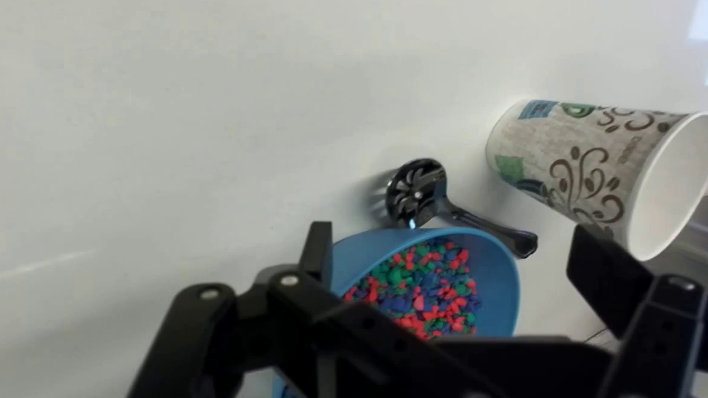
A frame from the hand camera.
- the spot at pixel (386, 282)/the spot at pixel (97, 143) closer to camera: the spot at pixel (97, 143)
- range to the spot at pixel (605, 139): 9.7 inches
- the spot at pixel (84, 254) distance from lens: 7.9 inches
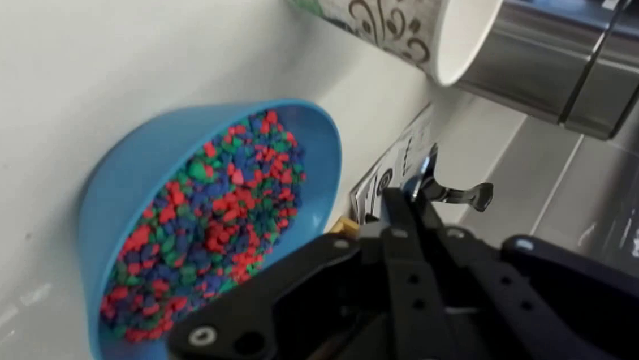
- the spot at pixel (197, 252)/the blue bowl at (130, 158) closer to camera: the blue bowl at (130, 158)
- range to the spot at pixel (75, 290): 9.1 inches
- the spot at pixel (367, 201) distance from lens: 21.3 inches
